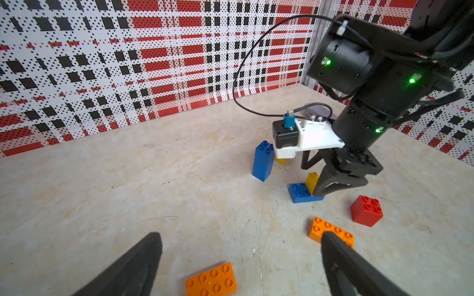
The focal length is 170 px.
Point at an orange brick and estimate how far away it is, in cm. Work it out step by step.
Pixel: (211, 279)
Edges: (184, 285), (234, 277)
Apparent span = sqrt((234 - 184)**2 + (285 - 277)**2) = 51 px
True span ~ 6.5 cm
Distance from the camera = focal length * true span / apparent span = 170 * 6.5 / 51 = 21.7 cm
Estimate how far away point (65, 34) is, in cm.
36.0
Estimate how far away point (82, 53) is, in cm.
39.1
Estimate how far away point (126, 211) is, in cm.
30.4
